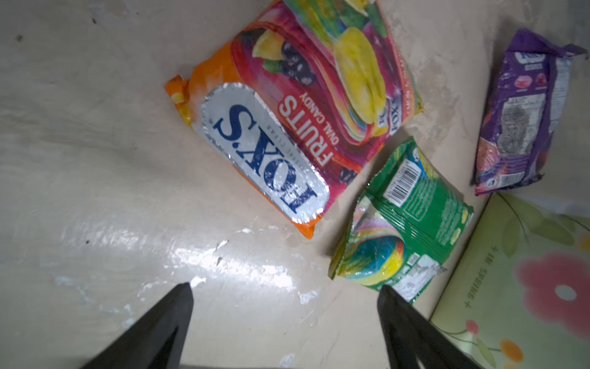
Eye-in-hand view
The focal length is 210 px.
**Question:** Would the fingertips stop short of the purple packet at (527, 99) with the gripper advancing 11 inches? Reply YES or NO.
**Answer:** NO.

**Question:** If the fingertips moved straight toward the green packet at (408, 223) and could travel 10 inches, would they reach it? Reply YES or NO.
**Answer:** YES.

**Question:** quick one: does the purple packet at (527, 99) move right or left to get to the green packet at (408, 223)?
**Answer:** left

